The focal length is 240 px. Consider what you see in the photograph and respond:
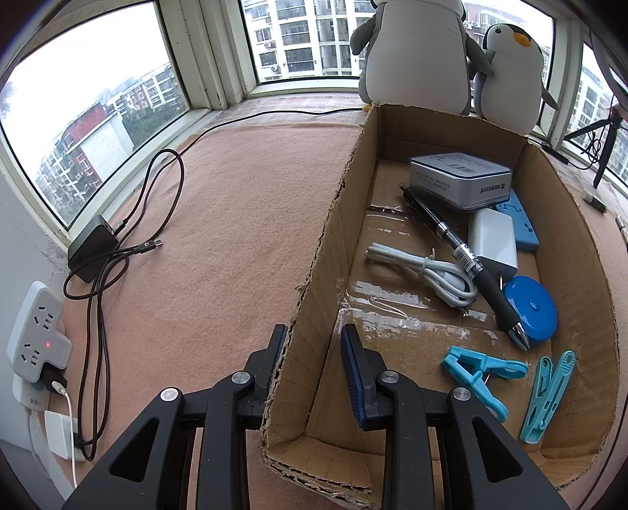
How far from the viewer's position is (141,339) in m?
0.146

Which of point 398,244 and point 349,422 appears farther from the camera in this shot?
point 398,244

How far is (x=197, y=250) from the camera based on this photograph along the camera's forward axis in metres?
0.187

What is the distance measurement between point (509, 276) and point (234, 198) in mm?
238

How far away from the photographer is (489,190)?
0.132 m

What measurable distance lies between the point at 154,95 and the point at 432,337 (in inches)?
21.59

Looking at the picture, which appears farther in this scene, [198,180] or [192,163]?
[192,163]

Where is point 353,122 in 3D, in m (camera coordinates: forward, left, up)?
(0.295, -0.054, 0.205)

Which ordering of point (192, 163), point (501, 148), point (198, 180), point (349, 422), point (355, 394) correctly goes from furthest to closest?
1. point (192, 163)
2. point (198, 180)
3. point (501, 148)
4. point (349, 422)
5. point (355, 394)

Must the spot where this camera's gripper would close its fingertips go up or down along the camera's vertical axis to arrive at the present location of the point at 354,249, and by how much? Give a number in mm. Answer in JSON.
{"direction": "up", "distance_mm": 47}

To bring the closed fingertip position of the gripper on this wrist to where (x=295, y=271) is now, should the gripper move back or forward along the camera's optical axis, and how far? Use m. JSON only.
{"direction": "forward", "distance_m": 0.034}

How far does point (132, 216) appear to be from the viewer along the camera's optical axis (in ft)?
0.769

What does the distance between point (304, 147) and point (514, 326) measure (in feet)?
0.872

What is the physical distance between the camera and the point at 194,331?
0.482 ft

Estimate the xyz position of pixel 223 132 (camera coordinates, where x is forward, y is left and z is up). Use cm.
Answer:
(32.7, 14.9, 21.9)

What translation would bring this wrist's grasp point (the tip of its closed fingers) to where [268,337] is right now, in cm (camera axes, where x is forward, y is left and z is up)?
(1.0, 2.8, -0.7)

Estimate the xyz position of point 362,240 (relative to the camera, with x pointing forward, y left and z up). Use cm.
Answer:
(16.8, -3.3, 1.9)

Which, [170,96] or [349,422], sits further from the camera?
[170,96]

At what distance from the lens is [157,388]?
0.125m

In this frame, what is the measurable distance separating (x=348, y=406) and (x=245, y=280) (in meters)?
0.107

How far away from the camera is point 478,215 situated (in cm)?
14.0

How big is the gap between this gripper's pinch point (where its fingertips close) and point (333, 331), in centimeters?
1.1

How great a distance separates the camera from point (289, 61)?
0.374 metres

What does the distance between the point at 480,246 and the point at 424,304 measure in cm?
5.3

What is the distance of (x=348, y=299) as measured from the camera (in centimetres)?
14.4

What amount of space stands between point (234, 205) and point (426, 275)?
17.4 centimetres

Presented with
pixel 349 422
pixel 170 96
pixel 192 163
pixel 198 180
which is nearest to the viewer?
pixel 349 422
